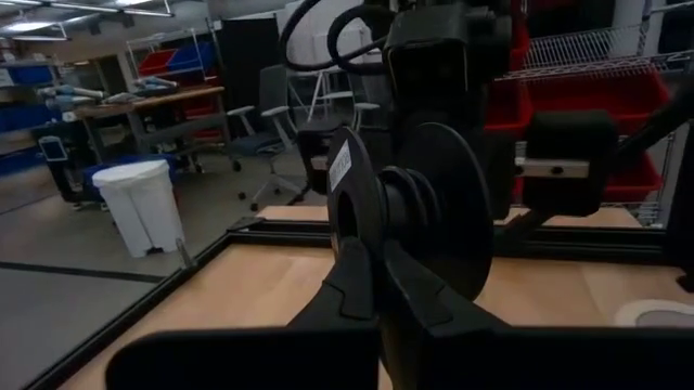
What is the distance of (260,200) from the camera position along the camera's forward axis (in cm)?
315.9

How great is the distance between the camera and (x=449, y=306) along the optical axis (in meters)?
0.07

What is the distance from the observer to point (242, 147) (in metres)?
3.07

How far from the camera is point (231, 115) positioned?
3326 mm

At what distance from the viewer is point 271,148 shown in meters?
3.03

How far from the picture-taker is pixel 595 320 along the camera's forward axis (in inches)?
15.77

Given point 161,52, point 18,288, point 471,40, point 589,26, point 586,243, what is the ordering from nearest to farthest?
point 471,40, point 586,243, point 589,26, point 18,288, point 161,52

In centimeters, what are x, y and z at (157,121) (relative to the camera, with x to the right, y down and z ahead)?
(-189.1, -75.2, 344.3)

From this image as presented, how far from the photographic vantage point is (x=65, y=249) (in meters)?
2.69

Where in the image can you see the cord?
[410,200]

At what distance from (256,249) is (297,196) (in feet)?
7.97

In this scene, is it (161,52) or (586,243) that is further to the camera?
(161,52)

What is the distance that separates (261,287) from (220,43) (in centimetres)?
434.0

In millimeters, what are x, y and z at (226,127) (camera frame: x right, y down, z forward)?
(-1254, -720, 3567)

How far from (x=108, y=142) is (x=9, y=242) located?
1.15 m

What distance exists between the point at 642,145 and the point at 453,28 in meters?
0.40

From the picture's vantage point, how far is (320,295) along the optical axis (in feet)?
0.23
